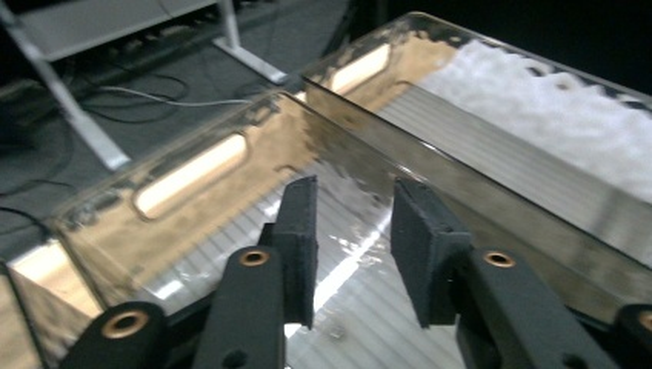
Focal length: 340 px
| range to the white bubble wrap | 27.1 centimetres |
